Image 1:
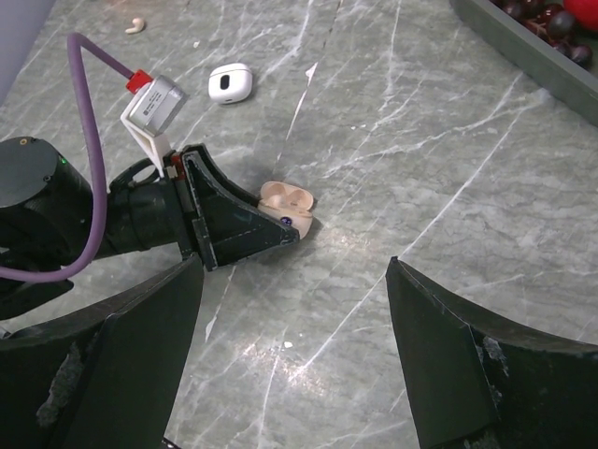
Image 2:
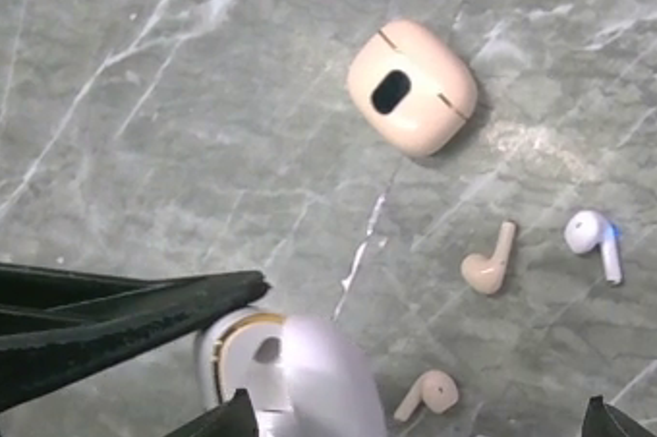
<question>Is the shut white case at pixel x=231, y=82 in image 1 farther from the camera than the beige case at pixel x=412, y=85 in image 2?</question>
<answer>yes</answer>
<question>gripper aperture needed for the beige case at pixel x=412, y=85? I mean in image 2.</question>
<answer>approximately 2 in</answer>
